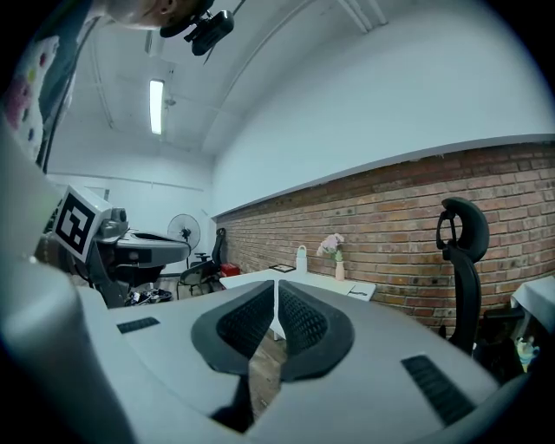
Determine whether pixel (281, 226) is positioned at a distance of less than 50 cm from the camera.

no

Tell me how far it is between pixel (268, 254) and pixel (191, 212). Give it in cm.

around 241.9 cm

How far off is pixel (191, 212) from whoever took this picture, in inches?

around 108.7 in

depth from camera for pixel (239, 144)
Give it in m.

around 1.961 m

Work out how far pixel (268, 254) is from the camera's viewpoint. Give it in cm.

around 139.1 cm

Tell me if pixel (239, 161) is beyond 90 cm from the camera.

yes

